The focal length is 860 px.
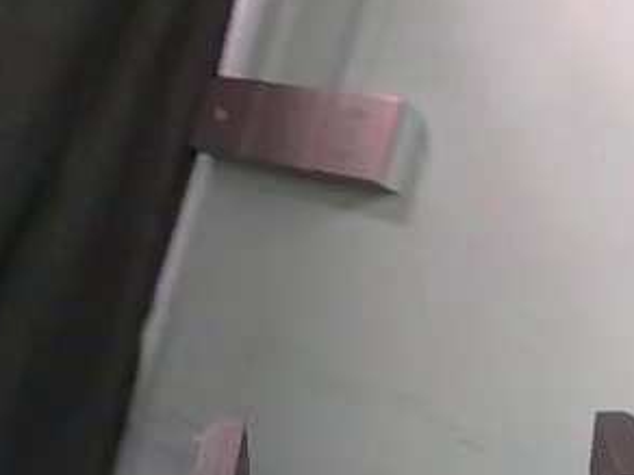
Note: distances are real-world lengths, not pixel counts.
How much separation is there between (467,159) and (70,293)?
1.459 feet

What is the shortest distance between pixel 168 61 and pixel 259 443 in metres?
0.422

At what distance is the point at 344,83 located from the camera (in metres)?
0.900

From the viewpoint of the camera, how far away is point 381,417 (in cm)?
81.0

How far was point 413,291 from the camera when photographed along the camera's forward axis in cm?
81.3

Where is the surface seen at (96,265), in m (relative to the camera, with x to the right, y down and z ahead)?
(-0.235, 0.028, 0.940)

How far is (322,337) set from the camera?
863 millimetres

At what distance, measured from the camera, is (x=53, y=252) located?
92.4 cm

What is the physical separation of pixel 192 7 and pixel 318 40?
154 millimetres

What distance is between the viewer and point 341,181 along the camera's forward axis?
2.841 ft

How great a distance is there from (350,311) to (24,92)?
400 mm

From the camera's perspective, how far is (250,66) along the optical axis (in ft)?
3.204

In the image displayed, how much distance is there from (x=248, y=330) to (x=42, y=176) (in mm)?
270

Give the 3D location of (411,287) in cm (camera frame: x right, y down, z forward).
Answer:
(9.0, 4.6, 81.4)

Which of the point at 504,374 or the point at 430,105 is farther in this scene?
the point at 430,105

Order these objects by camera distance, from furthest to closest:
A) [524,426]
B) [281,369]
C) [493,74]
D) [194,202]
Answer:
1. [194,202]
2. [281,369]
3. [493,74]
4. [524,426]

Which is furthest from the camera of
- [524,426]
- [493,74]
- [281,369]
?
[281,369]

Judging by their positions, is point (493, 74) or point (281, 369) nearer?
point (493, 74)

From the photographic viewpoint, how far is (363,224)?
856 mm

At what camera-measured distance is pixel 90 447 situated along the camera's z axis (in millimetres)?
937

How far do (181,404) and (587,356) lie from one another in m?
0.446

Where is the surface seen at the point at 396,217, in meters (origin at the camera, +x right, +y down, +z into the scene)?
(0.078, -0.020, 0.836)

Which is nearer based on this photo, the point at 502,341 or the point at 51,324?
the point at 502,341
